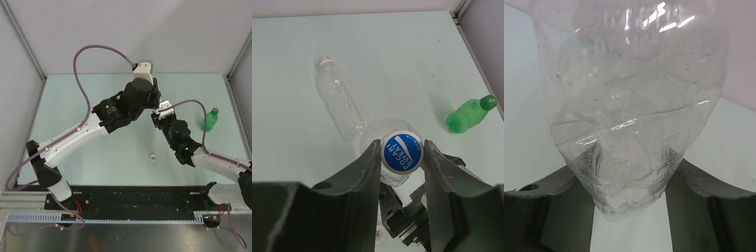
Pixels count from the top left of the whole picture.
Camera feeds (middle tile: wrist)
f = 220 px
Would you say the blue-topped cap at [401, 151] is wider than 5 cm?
no
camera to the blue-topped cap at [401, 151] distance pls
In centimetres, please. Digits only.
13.0
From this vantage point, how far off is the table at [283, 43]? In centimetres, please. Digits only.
52.3
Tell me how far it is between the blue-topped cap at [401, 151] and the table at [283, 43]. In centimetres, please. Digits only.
53.6
